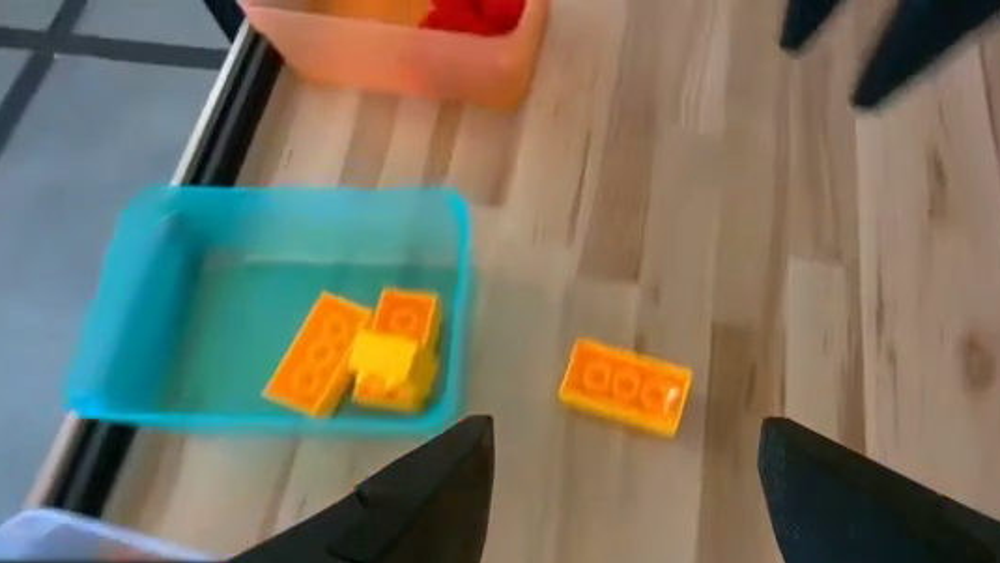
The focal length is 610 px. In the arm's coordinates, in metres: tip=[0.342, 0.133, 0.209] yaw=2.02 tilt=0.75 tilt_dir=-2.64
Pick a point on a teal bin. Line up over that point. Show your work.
Teal bin: pixel (109, 356)
Going straight down, the gripper lands at: (625, 545)
Gap right in the image ≈ -0.256 m
Gap up in the image ≈ 0.086 m
Image right, in the arm's axes = (cos(yaw), sin(yaw)) = (cos(2.02), sin(2.02)) = (-0.434, 0.901)
Image up, in the arm's axes = (-sin(yaw), cos(yaw)) = (-0.901, -0.434)
Move = gap right * image right + gap up * image up = -0.256 * (-0.434, 0.901) + 0.086 * (-0.901, -0.434) = (0.034, -0.268) m
Target = tip + move = (0.342, 0.133) + (0.034, -0.268) = (0.376, -0.135) m
Distance to move = sqrt(0.034^2 + (-0.268)^2) = 0.270 m
Already lined up (within 0.02 m)? 0.270 >= 0.02, so no
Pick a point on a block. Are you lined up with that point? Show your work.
Block: pixel (623, 389)
Going straight down, the gripper lands at: (625, 545)
Gap right in the image ≈ 0.002 m
Gap up in the image ≈ 0.077 m
Image right, in the arm's axes = (cos(yaw), sin(yaw)) = (cos(2.02), sin(2.02)) = (-0.434, 0.901)
Image up, in the arm's axes = (-sin(yaw), cos(yaw)) = (-0.901, -0.434)
Move = gap right * image right + gap up * image up = 0.002 * (-0.434, 0.901) + 0.077 * (-0.901, -0.434) = (-0.070, -0.032) m
Target = tip + move = (0.342, 0.133) + (-0.070, -0.032) = (0.272, 0.101) m
Distance to move = sqrt((-0.070)^2 + (-0.032)^2) = 0.077 m
Lined up (within 0.02 m)? 0.077 >= 0.02, so no
